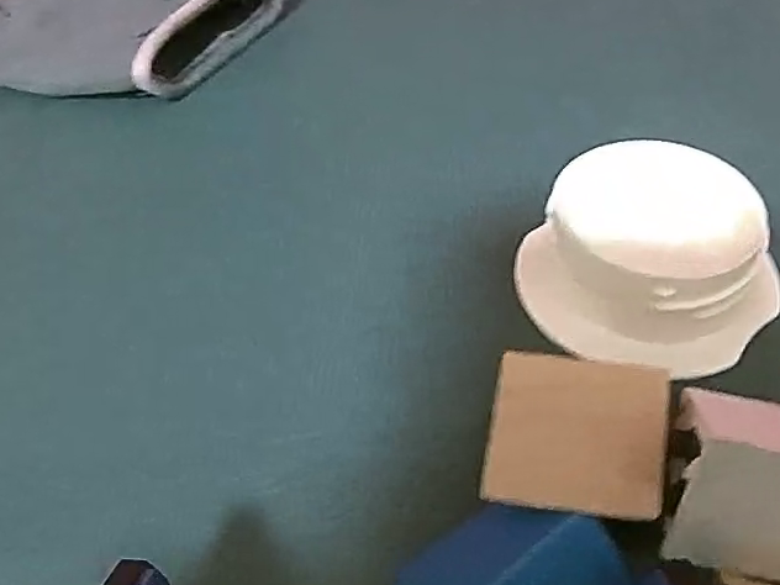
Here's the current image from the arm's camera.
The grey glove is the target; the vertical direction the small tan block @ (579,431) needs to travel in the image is up.
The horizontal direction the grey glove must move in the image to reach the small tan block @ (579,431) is right.
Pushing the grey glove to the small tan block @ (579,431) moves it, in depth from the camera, closer
